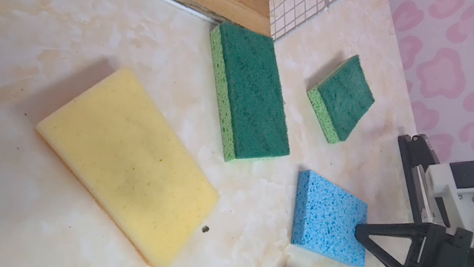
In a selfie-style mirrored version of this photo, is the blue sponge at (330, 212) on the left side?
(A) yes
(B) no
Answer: (A) yes
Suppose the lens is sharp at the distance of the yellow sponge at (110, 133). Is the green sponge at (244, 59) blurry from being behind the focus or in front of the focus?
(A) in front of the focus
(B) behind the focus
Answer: (B) behind the focus
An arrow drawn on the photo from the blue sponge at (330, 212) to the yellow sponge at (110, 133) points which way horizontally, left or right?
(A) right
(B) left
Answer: (B) left
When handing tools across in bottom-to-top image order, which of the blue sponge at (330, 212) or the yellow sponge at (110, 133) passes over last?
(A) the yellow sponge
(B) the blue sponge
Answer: (A) the yellow sponge
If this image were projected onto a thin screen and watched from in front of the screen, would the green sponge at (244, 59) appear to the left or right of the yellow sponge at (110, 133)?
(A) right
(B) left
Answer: (A) right
